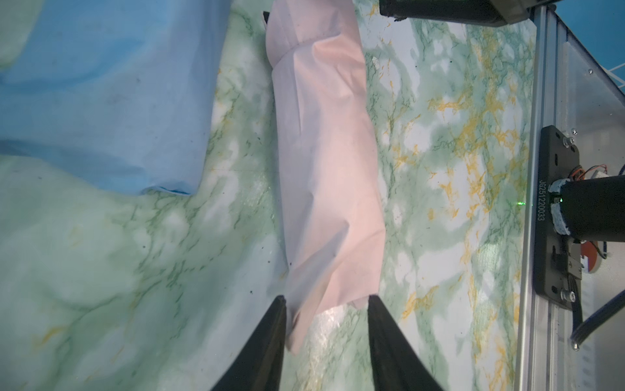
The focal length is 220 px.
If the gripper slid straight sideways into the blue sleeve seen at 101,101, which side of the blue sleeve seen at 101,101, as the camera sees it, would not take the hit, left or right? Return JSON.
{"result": "left"}
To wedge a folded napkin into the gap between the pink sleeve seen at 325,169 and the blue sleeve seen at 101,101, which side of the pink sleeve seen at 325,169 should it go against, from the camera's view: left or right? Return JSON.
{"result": "left"}
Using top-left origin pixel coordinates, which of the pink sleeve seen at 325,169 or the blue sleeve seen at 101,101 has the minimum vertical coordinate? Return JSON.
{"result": "the blue sleeve"}
